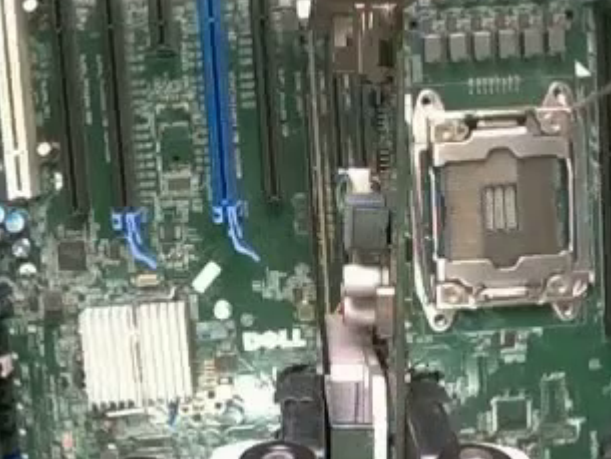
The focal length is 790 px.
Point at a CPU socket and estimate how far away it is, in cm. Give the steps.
Position in the image: (501, 199)
Edges: (495, 108), (506, 304)
Span in pixels = sqrt((506 - 495)**2 + (304 - 108)**2) = 196 px
Real span ~ 8.3 cm
Distance from the camera = focal length * real span / span in pixels = 790 * 8.3 / 196 = 33.5 cm
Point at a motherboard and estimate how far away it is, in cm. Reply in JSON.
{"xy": [149, 127], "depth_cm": 32.7}
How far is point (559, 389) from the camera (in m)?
0.34
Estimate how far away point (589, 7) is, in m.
0.33
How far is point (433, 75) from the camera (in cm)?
33.0
